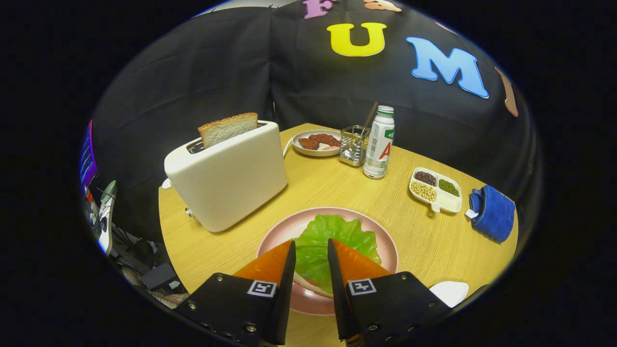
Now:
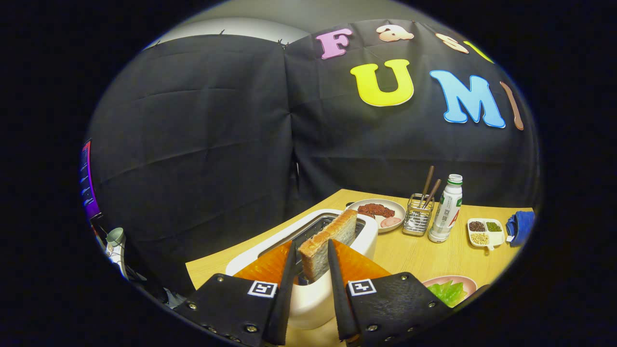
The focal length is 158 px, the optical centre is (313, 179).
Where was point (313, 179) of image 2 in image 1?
[284, 115]
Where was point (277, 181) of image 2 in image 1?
hidden
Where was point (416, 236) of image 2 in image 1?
[351, 166]
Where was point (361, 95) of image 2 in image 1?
[332, 47]
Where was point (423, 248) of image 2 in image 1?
[352, 179]
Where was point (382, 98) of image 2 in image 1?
[352, 50]
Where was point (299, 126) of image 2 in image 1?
[276, 71]
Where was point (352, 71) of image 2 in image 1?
[328, 28]
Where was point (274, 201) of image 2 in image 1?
hidden
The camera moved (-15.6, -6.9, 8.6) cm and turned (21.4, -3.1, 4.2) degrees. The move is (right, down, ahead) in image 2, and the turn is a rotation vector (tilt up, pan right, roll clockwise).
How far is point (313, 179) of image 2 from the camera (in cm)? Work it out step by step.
Match in image 1: (284, 115)
Lens distortion: too large to triangulate
Estimated depth ~ 104.0 cm
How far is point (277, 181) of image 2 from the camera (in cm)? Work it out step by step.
Match in image 1: hidden, so can't triangulate
Estimated depth ~ 98.2 cm
